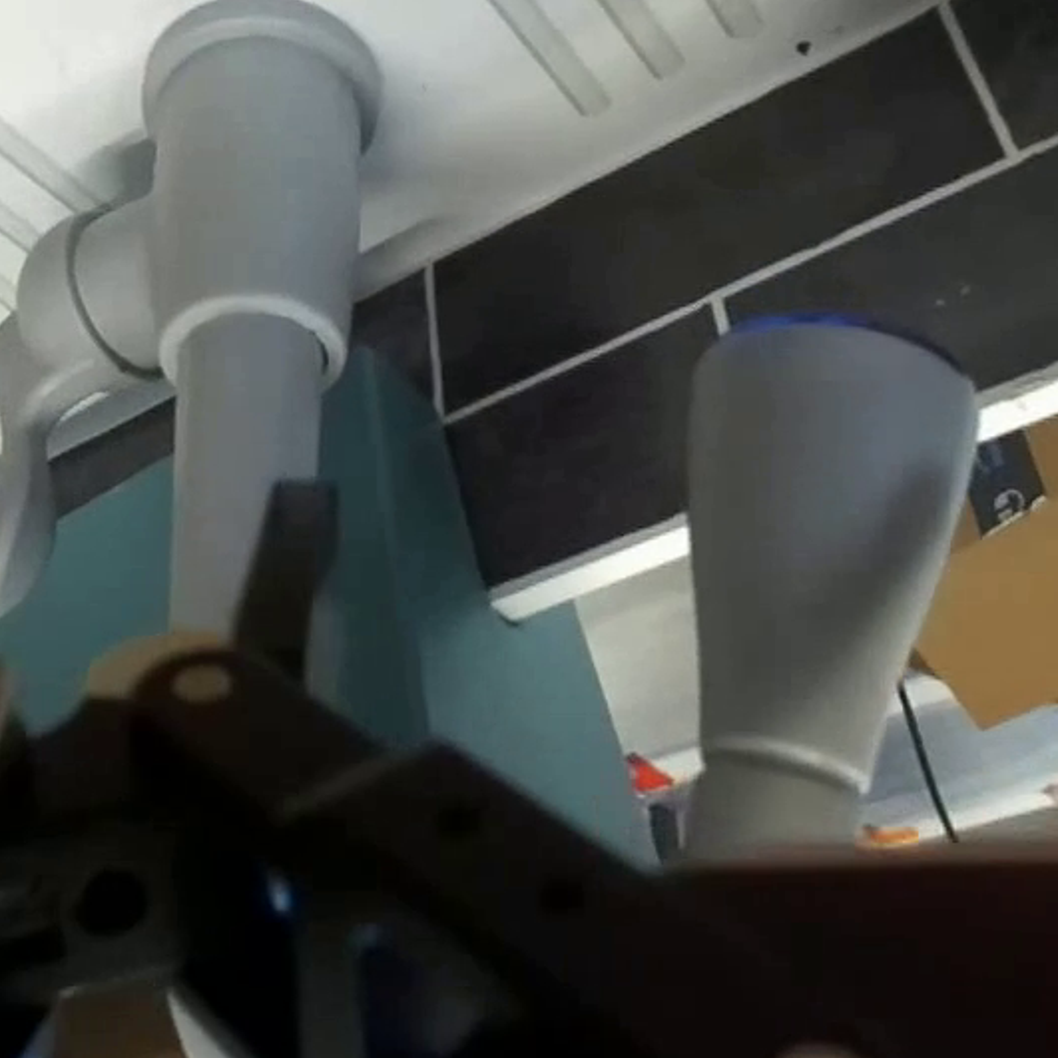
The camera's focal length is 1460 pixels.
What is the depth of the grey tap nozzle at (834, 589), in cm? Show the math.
Actual span ≈ 3.1 cm
Edge pixels: (694, 587), (935, 591)
Span in pixels = √((935 - 694)² + (591 - 587)²) = 241 px
Distance = focal length × actual span / span in pixels = 1460 × 3.1 / 241 = 18.8 cm
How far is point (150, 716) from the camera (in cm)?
10.9
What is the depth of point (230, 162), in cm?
28.6
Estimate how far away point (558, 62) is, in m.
0.323
